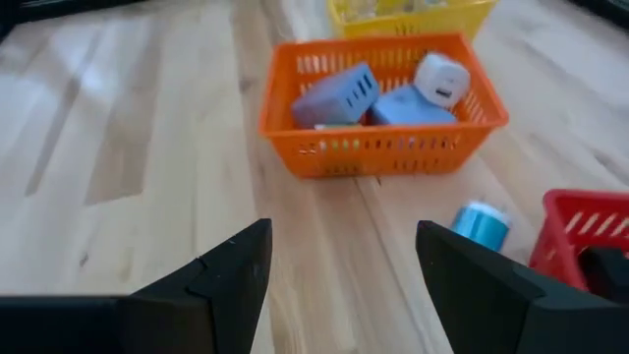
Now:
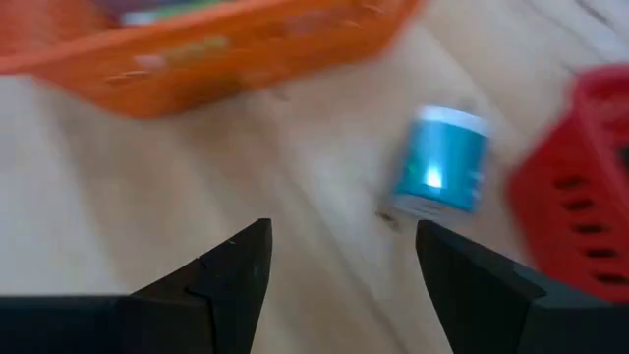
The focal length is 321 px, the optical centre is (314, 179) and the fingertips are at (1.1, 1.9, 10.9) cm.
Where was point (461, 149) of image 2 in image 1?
[486, 229]
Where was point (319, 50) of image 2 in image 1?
[409, 160]
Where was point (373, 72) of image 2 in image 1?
[439, 179]
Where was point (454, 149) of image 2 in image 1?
[481, 228]
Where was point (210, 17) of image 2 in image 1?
[357, 131]
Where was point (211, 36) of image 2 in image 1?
[353, 141]
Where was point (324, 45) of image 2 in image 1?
[412, 157]
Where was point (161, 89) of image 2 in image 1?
[318, 163]
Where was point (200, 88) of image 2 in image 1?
[337, 167]
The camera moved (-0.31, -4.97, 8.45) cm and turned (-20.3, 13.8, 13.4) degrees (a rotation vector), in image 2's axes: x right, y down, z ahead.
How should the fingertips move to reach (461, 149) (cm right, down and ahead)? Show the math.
Match in image 1: (486, 229)
Lens distortion: small
Corrected for the turn = (486, 229) rotated by (20.3, -13.8, -13.4) degrees = (393, 85)
Parallax in x = 393 − 461 = -68 px
Pixels from centre = 393 − 314 = 79 px
Depth = (focal length × move right − pixels from centre × move ahead) / parallax = (321 × (-0.31) − 79 × 8.45) / (-68) = (-99.51 − 667.55) / (-68) = -767.06 / (-68) = 11.3 cm
Right of the camera = (x − centre x) × depth / focal length = (461 − 314) × 11.3 / 321 = 5.2 cm
Down from the camera = (y − centre y) × depth / focal length = (149 − 179) × 11.3 / 321 = -1.1 cm
From the fingertips = (right, down, depth) − fingertips = (5.2, -1.1, 11.3) − (1.1, 1.9, 10.9) = (4.1, -3.0, 0.4) cm
Between the fingers? no
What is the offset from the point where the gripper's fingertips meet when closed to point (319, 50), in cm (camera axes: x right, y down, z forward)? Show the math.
Match in image 1: (409, 160)
Lens distortion: small
Corrected for the turn = (409, 160) rotated by (20.3, -13.8, -13.4) degrees = (313, 28)
Parallax in y = 28 − 50 = -22 px
Pixels from centre = 28 − 179 = -151 px
Depth = (focal length × move down − pixels from centre × move ahead) / parallax = (321 × (-4.97) − (-151) × 8.45) / (-22) = (-1595.37 − (-1275.95)) / (-22) = -319.42 / (-22) = 14.5 cm
Right of the camera = (x − centre x) × depth / focal length = (319 − 314) × 14.5 / 321 = 0.2 cm
Down from the camera = (y − centre y) × depth / focal length = (50 − 179) × 14.5 / 321 = -5.8 cm
From the fingertips = (right, down, depth) − fingertips = (0.2, -5.8, 14.5) − (1.1, 1.9, 10.9) = (-0.9, -7.7, 3.6) cm
Between the fingers? no
